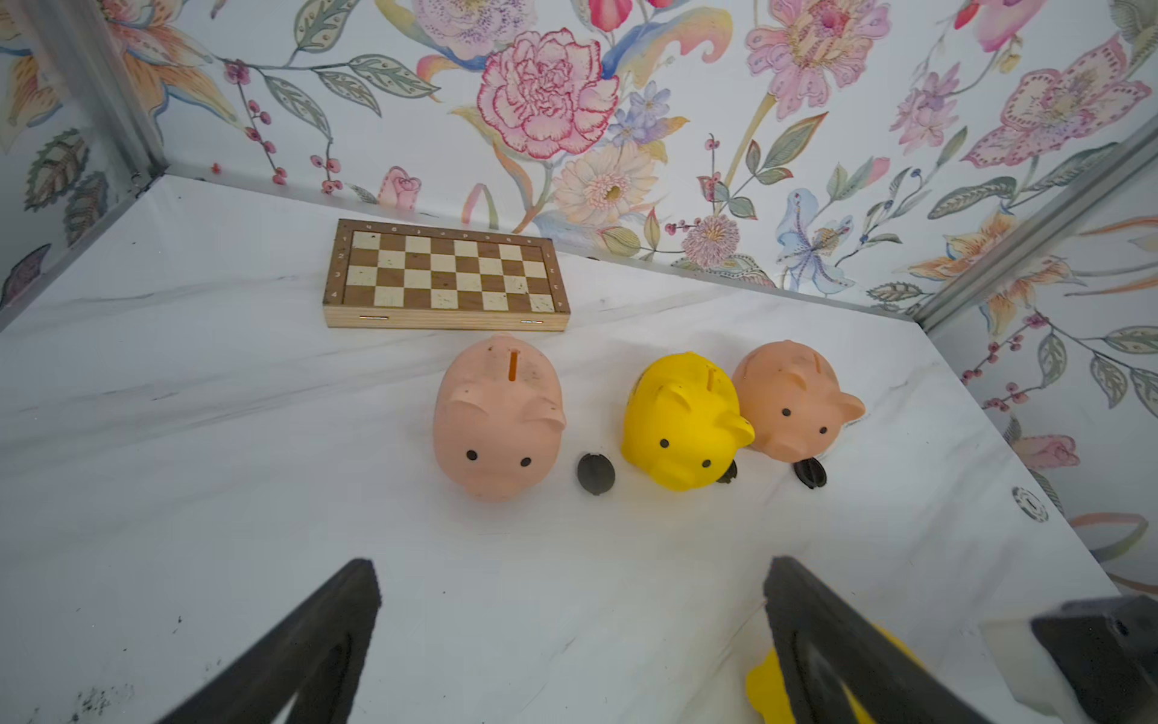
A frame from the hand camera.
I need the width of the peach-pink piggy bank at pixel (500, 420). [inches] roughly 3.4 inches
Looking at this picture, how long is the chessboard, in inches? roughly 9.2 inches
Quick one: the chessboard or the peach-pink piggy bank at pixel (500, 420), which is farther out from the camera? the chessboard
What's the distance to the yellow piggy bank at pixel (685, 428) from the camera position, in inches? roughly 12.5 inches
